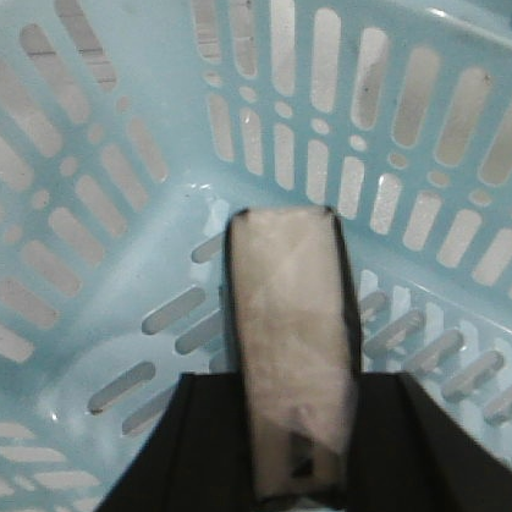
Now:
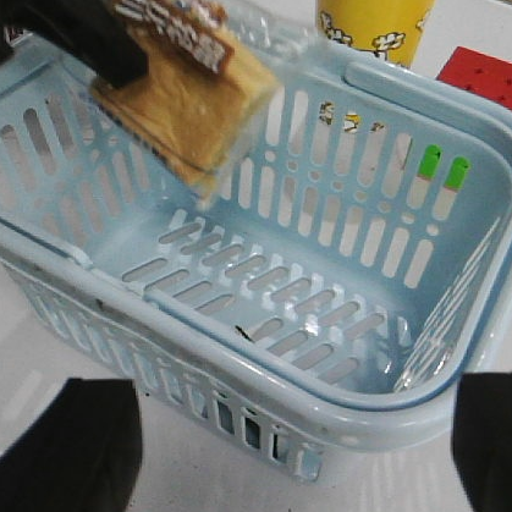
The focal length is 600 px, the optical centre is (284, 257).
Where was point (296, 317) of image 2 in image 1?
hidden
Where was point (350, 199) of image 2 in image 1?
[503, 219]
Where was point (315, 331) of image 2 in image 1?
hidden
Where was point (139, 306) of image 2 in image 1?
out of view
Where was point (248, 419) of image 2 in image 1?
out of view
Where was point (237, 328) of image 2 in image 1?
hidden
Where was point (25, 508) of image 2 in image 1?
on the gripper
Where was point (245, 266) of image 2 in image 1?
hidden
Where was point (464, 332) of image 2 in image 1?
out of view
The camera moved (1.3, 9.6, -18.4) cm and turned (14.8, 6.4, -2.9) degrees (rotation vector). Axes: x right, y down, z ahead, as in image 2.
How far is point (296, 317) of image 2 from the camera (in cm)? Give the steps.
Match in image 1: hidden, so can't triangulate
Depth ≈ 46.7 cm
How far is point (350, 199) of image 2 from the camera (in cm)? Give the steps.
Match in image 1: (503, 219)
Lens distortion: small
With the camera's turn undone = (503, 219) rotated by (-14.8, -6.4, 2.9) degrees = (431, 384)
Disparity in y = 384 − 199 = 185 px
Pixels from centre = 384 − 257 = 127 px
Depth = (focal length × move down − pixels from centre × move ahead) / disparity = (600 × 9.6 − 127 × (-18.4)) / 185 = (5760 − (-2336.8)) / 185 = 8096.8 / 185 = 43.8 cm
